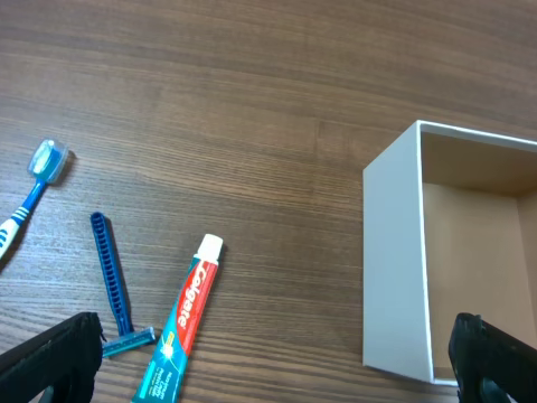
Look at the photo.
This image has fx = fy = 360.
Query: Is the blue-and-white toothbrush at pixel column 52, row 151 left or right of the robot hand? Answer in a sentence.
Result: To reach the blue-and-white toothbrush at pixel column 52, row 151, the hand has to go left.
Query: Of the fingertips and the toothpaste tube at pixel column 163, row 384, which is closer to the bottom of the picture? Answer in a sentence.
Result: The toothpaste tube at pixel column 163, row 384 is closer to the bottom edge than the fingertips.
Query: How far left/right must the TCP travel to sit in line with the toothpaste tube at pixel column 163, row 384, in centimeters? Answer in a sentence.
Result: Relative to the jaws, the side-to-side position of the toothpaste tube at pixel column 163, row 384 is 8.4 centimeters to the left.
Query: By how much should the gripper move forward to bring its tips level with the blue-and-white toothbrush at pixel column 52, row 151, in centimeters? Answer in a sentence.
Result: To be level with the blue-and-white toothbrush at pixel column 52, row 151, the gripper must still advance 21.5 centimeters.
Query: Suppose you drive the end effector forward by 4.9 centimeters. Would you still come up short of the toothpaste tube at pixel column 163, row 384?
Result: Yes
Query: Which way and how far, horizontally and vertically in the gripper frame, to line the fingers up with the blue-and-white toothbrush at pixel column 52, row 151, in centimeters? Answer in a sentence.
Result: In the gripper frame, pointing the fingers straight at the blue-and-white toothbrush at pixel column 52, row 151 calls for a shift of 18.6 centimeters to the left and 2.1 centimeters down.
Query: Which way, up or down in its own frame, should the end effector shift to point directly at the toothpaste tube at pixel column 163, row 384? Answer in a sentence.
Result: In the gripper's frame, the vertical direction toward the toothpaste tube at pixel column 163, row 384 is down.
